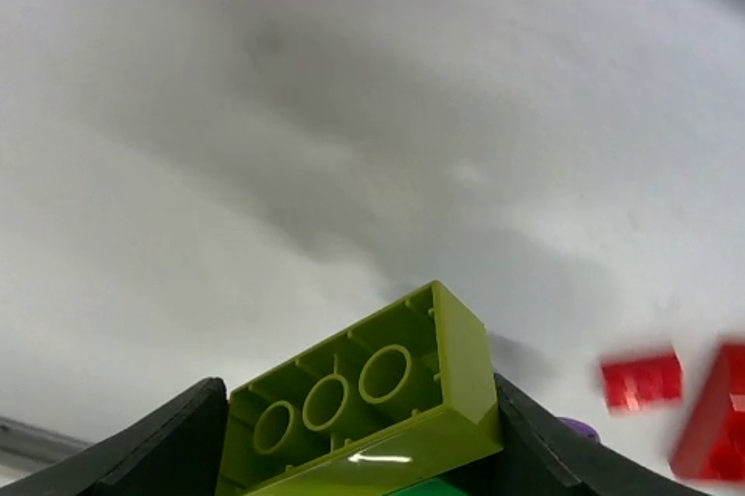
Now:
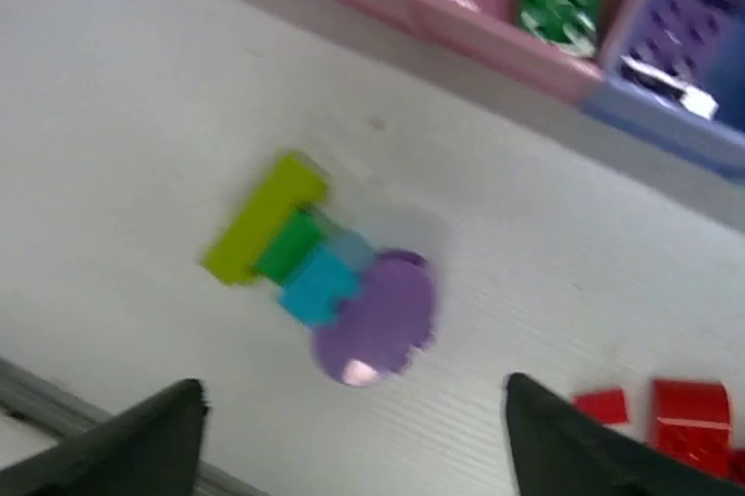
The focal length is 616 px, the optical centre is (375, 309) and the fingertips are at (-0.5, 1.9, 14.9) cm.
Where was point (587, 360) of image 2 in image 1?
[630, 314]
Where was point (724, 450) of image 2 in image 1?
out of view
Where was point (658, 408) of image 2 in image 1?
[726, 382]
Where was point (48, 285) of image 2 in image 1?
out of view
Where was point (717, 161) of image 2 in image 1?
out of view
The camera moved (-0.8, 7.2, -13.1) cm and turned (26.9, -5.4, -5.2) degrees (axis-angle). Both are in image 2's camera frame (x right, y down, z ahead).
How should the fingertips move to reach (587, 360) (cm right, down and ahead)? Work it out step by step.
Match in image 1: (630, 314)
Lens distortion: small
Without the rotation = (630, 314) rotated by (-26.9, 5.4, 5.2) degrees = (727, 669)
Disparity in y = 669 - 360 = 309 px
Pixels from centre = 669 - 309 = 360 px
Depth = (focal length * move down - pixels from centre * move ahead) / disparity = (616 * 7.2 - 360 * (-13.1)) / 309 = (4435.2 - (-4716)) / 309 = 9151.2 / 309 = 29.6 cm
Right of the camera = (x - centre x) * depth / focal length = (587 - 375) * 29.6 / 616 = 10.2 cm
Down from the camera = (y - centre y) * depth / focal length = (360 - 309) * 29.6 / 616 = 2.5 cm
From the fingertips = (right, down, depth) - fingertips = (10.2, 2.5, 29.6) - (-0.5, 1.9, 14.9) = (10.7, 0.6, 14.7) cm
Is that point where the fingertips would close? no
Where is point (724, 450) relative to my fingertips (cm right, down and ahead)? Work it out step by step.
Match in image 1: out of view, so can't triangulate
Depth ≈ 26.9 cm
Right of the camera ≈ 15.4 cm
Down from the camera ≈ 6.2 cm
From the fingertips = (right, down, depth) - fingertips = (15.4, 6.2, 26.9) - (-0.5, 1.9, 14.9) = (15.9, 4.3, 12.0) cm
Is that point where the fingertips would close? no
